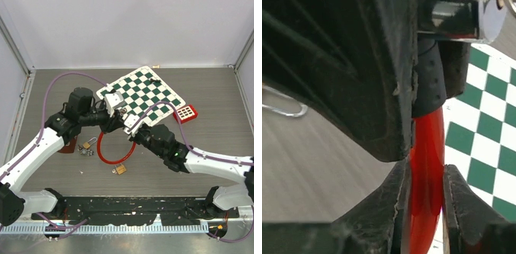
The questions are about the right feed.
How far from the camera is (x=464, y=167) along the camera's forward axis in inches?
15.05

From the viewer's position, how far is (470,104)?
43.4 cm

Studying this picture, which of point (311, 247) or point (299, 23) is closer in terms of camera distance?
point (311, 247)

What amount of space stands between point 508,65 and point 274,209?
38.1cm

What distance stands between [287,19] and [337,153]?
0.284m

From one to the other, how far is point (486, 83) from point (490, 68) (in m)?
0.032

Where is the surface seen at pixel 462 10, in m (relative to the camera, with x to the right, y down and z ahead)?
(0.016, -0.025, 0.071)

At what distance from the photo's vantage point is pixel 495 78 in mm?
473

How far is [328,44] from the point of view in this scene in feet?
0.240

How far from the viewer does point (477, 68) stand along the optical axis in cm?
47.1

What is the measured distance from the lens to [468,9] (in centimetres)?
7.0

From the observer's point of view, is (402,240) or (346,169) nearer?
(402,240)

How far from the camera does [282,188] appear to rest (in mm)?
318

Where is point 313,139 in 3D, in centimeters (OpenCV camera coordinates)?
(-7.5, 1.3, 35.0)

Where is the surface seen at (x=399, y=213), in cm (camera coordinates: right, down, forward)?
(0.3, 2.3, 8.7)

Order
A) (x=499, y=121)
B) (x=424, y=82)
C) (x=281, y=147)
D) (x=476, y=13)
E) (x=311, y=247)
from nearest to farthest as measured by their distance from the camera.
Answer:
1. (x=311, y=247)
2. (x=476, y=13)
3. (x=424, y=82)
4. (x=281, y=147)
5. (x=499, y=121)

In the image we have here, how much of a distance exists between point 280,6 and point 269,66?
2.2 centimetres

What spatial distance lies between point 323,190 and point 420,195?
8.55 inches

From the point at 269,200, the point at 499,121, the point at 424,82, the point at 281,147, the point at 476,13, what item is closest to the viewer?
the point at 476,13

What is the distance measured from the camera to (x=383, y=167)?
1.164 ft

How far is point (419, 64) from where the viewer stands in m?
0.096

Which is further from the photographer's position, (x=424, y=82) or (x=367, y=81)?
(x=424, y=82)
